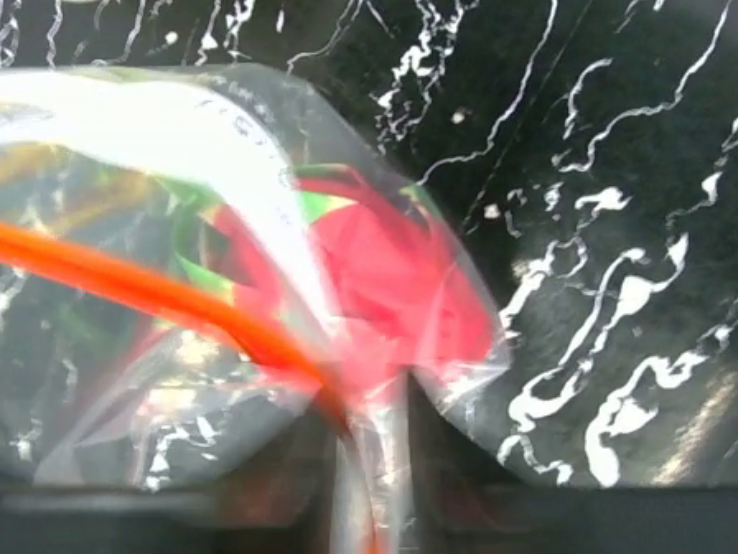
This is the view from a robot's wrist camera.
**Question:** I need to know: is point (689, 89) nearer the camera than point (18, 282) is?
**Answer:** Yes

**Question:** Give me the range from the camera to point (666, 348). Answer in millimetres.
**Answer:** 312 millimetres

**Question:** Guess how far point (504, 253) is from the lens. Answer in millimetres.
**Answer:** 321 millimetres

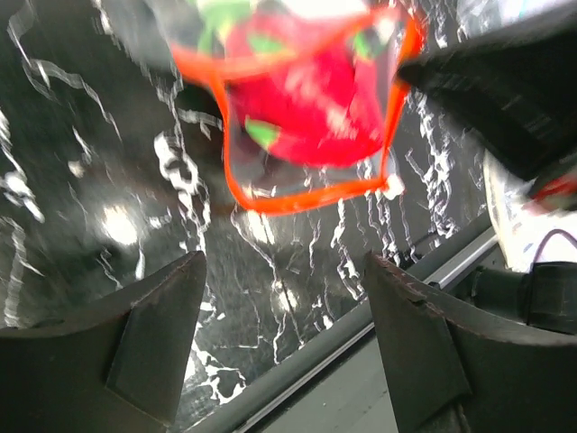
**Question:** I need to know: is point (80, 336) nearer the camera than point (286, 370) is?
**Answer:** Yes

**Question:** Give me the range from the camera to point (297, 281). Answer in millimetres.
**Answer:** 311 millimetres

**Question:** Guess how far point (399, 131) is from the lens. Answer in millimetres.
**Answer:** 395 millimetres

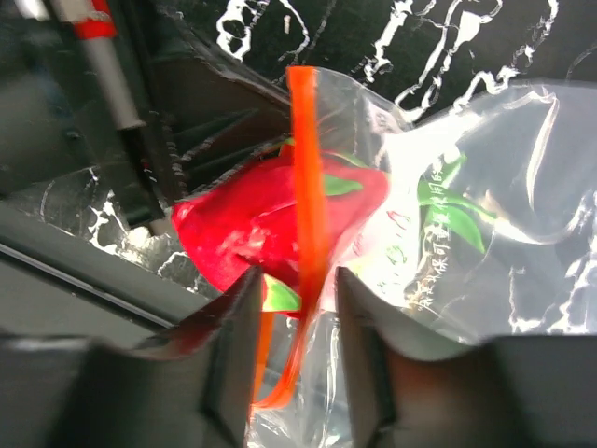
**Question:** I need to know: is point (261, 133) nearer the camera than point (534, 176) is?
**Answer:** Yes

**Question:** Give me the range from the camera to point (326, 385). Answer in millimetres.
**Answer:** 278 millimetres

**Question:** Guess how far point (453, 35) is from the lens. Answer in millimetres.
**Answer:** 248 millimetres

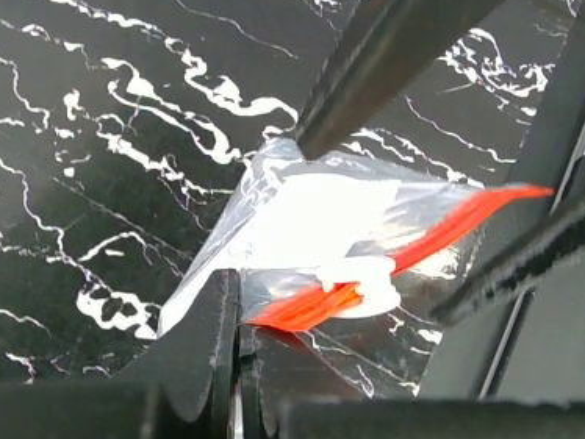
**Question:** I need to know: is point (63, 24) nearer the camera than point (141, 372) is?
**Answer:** No

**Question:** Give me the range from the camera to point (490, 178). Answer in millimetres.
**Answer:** 428 millimetres

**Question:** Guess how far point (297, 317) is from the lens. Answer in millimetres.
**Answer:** 110 millimetres

